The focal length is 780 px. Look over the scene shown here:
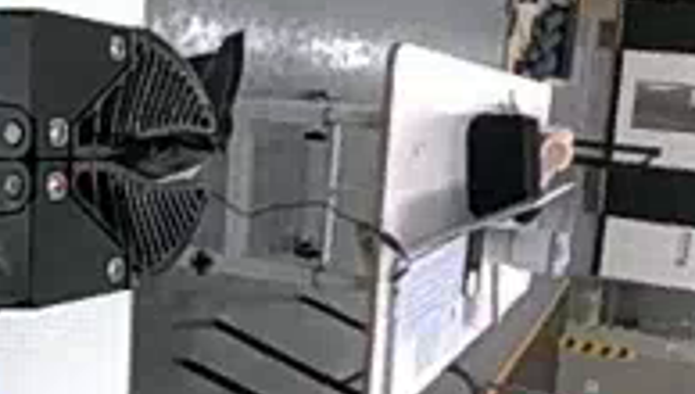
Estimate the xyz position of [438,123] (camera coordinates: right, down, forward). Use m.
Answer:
(0.160, -0.127, 1.322)

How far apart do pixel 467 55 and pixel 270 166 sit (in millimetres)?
1997

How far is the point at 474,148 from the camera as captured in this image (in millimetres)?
1488

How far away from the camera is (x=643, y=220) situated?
9.71 m

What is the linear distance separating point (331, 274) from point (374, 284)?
0.17 metres

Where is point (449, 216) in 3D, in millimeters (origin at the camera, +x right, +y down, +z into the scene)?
(193, 36, 1434)

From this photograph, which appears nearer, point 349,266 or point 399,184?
point 399,184

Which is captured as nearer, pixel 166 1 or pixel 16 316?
pixel 16 316

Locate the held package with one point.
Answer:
(227,73)

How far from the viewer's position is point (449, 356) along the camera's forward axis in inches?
59.80

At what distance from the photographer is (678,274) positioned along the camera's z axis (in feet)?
31.15

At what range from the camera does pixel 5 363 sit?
0.47m

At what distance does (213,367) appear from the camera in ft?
6.93

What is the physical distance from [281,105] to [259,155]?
81.2 centimetres

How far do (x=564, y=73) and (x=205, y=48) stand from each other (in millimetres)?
4385

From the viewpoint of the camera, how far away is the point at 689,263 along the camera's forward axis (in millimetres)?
9429

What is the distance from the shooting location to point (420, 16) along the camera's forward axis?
3267mm
